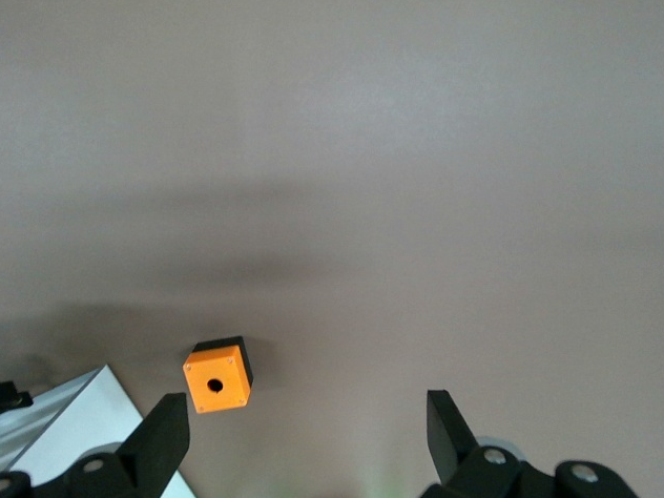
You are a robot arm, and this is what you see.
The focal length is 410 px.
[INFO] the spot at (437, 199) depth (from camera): 56.0 cm.
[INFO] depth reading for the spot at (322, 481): 68.5 cm.
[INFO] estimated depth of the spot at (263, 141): 53.6 cm.
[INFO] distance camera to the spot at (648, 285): 59.7 cm.
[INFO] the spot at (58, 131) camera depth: 52.9 cm.
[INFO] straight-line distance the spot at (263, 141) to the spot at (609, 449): 74.9 cm.
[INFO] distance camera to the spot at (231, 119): 52.8 cm.
